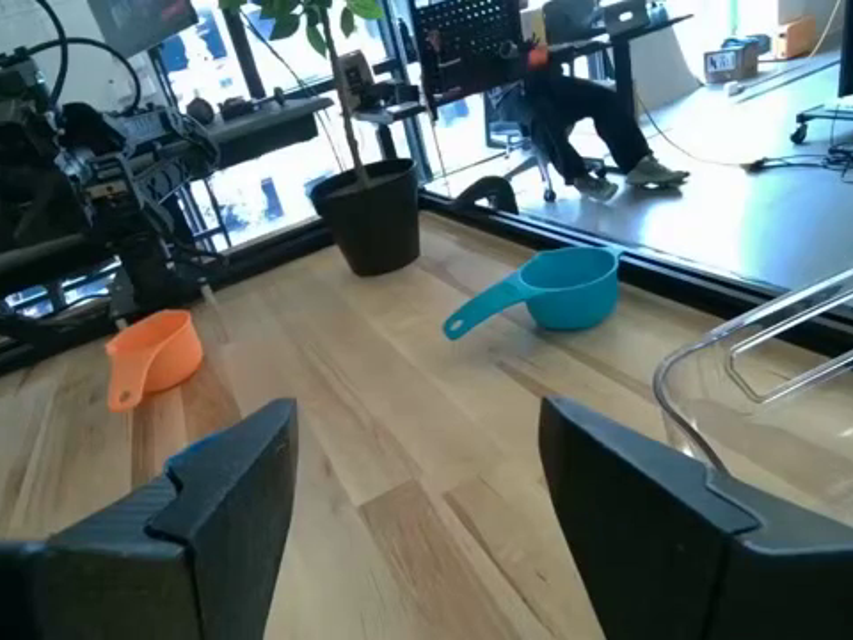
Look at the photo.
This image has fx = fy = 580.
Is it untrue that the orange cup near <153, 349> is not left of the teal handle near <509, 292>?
yes
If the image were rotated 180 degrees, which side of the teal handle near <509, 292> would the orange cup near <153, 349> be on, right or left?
right
